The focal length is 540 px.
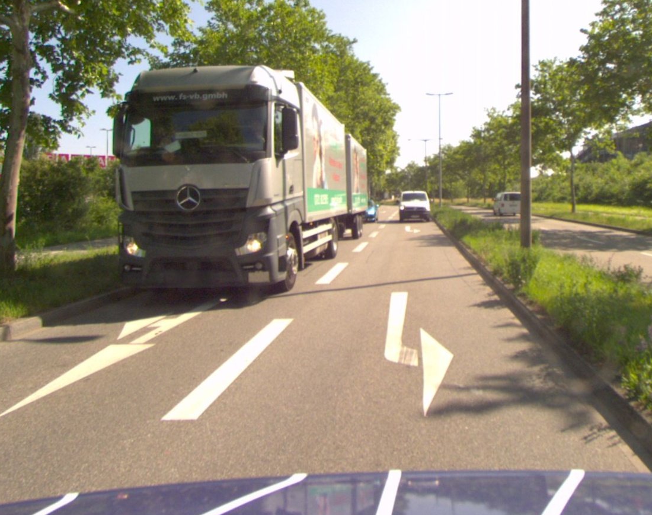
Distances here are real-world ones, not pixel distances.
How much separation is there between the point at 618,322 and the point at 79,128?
10660mm

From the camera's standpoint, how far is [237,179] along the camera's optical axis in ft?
26.3

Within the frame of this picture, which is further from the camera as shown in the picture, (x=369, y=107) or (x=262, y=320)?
(x=369, y=107)

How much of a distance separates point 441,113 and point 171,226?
39.1m

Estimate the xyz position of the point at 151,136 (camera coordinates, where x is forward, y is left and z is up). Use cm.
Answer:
(959, 291, 211)

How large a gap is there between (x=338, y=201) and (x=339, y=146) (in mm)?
1559

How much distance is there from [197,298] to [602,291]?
21.7 feet

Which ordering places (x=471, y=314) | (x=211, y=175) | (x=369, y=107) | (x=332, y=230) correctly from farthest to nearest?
(x=369, y=107) → (x=332, y=230) → (x=211, y=175) → (x=471, y=314)

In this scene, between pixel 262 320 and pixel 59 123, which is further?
pixel 59 123

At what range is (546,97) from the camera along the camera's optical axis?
112 feet

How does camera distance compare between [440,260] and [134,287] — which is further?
[440,260]

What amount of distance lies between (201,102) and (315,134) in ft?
11.5

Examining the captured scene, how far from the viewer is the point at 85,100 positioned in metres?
11.2

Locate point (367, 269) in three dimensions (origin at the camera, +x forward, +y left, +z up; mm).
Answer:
(12499, -1056, -252)

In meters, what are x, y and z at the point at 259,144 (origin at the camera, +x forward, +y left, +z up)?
(9.01, 1.02, 1.89)

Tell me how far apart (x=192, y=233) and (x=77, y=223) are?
18.7 meters

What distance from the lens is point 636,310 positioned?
6434 millimetres

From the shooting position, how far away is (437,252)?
15682mm

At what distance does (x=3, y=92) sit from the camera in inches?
445

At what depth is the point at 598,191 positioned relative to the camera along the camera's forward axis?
60.0 m

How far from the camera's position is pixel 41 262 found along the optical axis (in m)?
12.0

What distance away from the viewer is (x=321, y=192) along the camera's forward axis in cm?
1197

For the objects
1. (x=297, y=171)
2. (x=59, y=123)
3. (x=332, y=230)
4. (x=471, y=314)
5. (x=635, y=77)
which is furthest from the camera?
(x=635, y=77)
